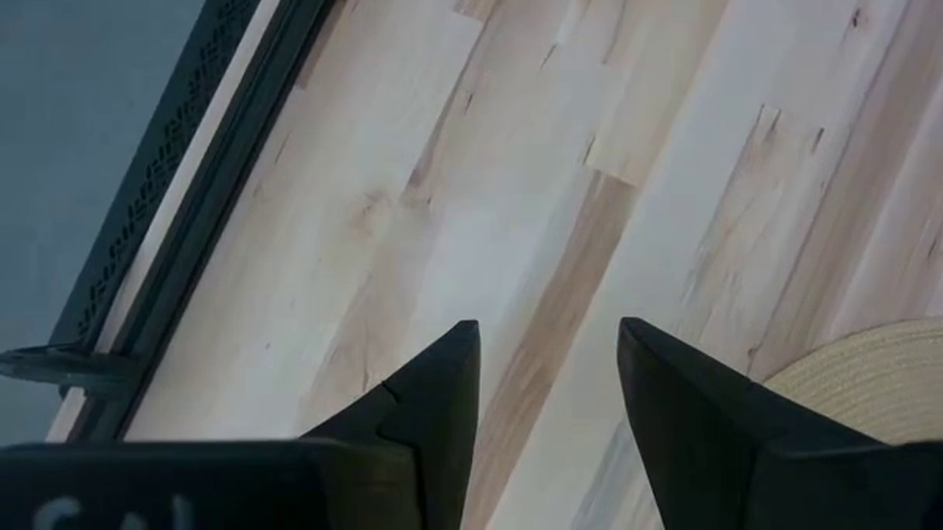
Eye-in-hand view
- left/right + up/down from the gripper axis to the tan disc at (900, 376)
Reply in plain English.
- You'd move 217 millimetres right and 107 millimetres down.
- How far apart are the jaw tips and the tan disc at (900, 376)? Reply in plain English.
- Roughly 284 millimetres.
